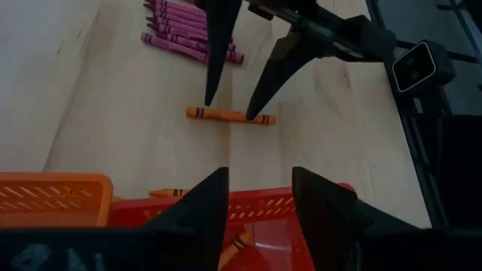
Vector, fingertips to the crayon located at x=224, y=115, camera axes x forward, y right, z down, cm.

11.8, -2.7, -4.0

